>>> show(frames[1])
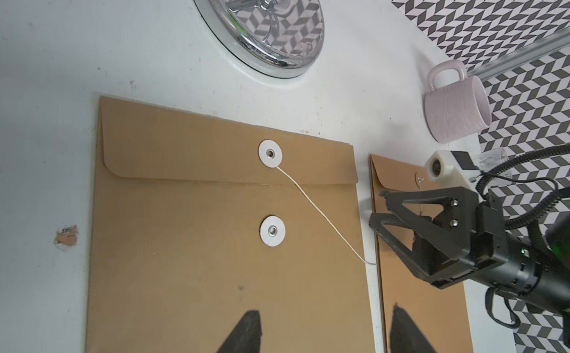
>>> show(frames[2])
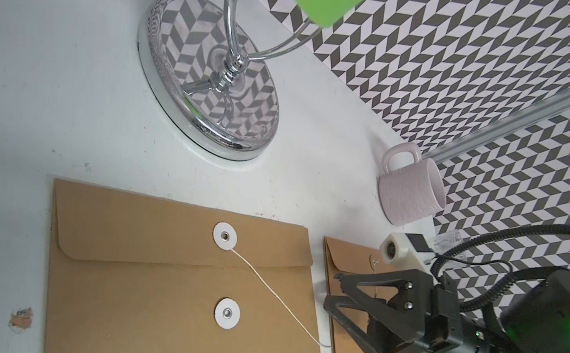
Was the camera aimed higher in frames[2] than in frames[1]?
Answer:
yes
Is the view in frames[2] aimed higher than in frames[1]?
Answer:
yes
